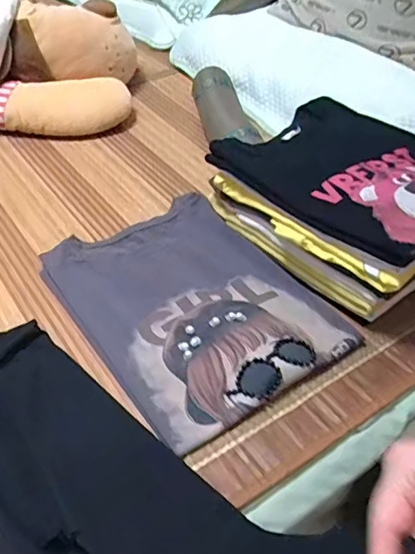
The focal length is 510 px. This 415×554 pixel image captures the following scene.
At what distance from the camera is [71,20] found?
1.054 meters

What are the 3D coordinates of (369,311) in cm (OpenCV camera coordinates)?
(20.6, 4.5, 65.1)

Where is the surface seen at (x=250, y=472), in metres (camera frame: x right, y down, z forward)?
(0.044, 0.199, 0.509)

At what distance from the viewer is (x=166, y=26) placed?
1372 millimetres

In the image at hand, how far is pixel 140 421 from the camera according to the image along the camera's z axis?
54.1 cm

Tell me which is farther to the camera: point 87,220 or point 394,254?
point 87,220

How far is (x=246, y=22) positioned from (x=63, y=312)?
1.059 meters

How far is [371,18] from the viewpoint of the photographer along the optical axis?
1126 mm

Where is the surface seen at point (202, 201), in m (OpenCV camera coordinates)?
(-0.009, -0.118, 0.800)

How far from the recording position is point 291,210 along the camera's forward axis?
68.7cm

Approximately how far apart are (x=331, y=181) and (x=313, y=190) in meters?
0.027

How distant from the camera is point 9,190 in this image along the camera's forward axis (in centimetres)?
88.2

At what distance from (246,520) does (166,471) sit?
88mm

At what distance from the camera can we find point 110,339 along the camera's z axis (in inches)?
24.58

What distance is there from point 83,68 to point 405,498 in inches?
41.04

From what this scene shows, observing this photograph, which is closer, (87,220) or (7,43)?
(87,220)

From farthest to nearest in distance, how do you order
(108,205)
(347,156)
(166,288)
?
(108,205) → (347,156) → (166,288)

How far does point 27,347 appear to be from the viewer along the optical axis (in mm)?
612

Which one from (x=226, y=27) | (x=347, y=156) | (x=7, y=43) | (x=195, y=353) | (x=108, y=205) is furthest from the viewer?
(x=226, y=27)

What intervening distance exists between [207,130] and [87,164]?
0.851 ft

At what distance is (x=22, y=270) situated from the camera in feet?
2.376

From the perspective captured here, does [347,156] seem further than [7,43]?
No

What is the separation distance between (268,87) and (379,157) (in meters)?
0.450
